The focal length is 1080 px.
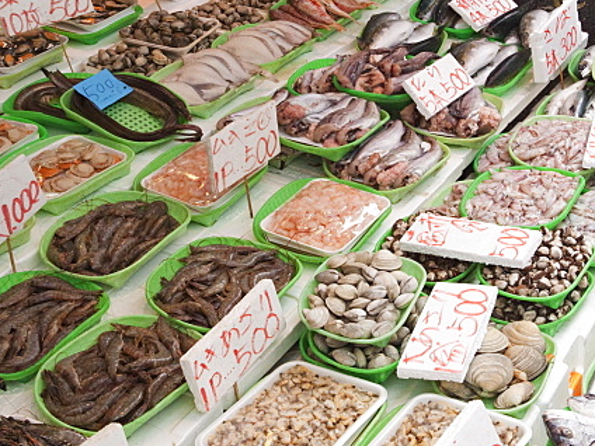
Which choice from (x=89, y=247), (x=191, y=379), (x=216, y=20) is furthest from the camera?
(x=216, y=20)

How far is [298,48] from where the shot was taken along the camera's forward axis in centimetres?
510

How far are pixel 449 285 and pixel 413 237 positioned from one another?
0.38 m

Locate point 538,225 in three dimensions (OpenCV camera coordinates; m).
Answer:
(0.85, 0.01, 3.78)

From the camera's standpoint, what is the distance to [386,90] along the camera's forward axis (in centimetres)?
459

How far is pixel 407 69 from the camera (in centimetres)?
470

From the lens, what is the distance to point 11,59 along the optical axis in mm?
5060

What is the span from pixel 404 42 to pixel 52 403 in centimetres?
255

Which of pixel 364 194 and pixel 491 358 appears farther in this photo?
pixel 364 194

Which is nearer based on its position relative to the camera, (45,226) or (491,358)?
(491,358)

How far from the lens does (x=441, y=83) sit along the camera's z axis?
4.46m

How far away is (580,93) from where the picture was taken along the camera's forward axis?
4.57 meters

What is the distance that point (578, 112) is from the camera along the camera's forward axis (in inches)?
176

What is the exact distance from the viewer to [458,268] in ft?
11.9

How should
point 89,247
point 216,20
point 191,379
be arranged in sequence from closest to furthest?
point 191,379 < point 89,247 < point 216,20

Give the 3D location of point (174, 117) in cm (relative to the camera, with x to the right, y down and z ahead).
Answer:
(-51, -45, 460)

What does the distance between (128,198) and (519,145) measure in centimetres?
155

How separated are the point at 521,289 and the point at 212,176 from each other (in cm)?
115

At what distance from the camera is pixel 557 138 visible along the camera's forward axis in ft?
14.0

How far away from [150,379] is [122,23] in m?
2.71

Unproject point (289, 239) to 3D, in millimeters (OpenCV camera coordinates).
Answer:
(-25, 56, 3838)

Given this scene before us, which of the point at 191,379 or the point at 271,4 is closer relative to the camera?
the point at 191,379

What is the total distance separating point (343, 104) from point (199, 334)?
1406 millimetres
